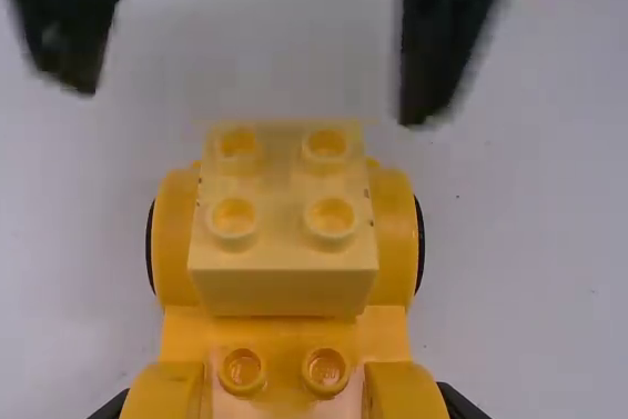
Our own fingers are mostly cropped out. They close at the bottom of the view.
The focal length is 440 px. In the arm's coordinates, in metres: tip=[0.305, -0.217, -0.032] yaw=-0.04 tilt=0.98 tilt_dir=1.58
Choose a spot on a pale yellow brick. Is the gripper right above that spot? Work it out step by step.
Pale yellow brick: at (283, 283)
Spot straight below the gripper: (284, 410)
Gap right in the picture ≈ 0.002 m
Gap up in the picture ≈ 0.015 m
Picture right, in the arm's axes = (cos(yaw), sin(yaw)) = (cos(-0.04), sin(-0.04)) = (0.999, -0.040)
Picture up, in the arm's axes = (-sin(yaw), cos(yaw)) = (0.040, 0.999)
Move = gap right · picture right + gap up · picture up = 0.002 · (0.999, -0.040) + 0.015 · (0.040, 0.999) = (0.003, 0.015) m
New position = tip + move = (0.305, -0.217) + (0.003, 0.015) = (0.308, -0.202) m
Length of the move = √(0.003² + 0.015²) = 0.015 m
Lined up (within 0.02 m)? 0.015 < 0.02, so yes
